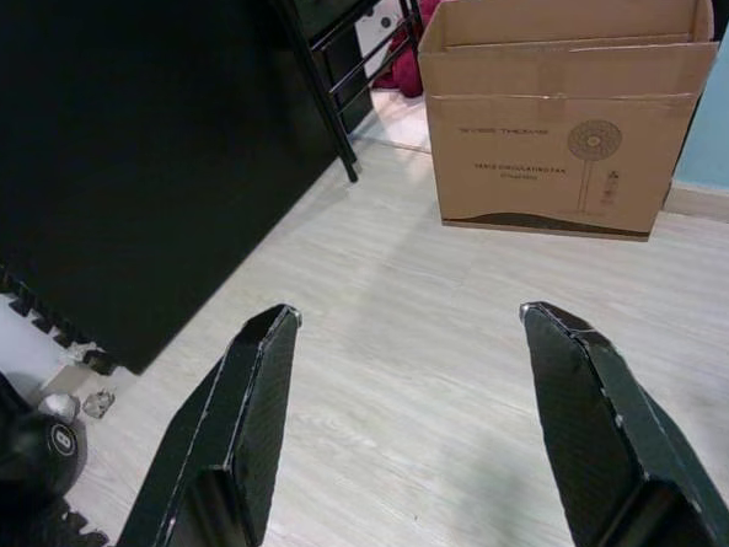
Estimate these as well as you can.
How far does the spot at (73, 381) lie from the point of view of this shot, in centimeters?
100.4 cm
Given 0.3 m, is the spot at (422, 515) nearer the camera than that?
no
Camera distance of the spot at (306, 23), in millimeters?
1006 mm
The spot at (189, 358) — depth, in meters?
1.013 m
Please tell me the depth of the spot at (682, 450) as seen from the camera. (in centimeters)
6.8 cm
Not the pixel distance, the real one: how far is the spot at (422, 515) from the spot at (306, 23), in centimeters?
92.6 cm
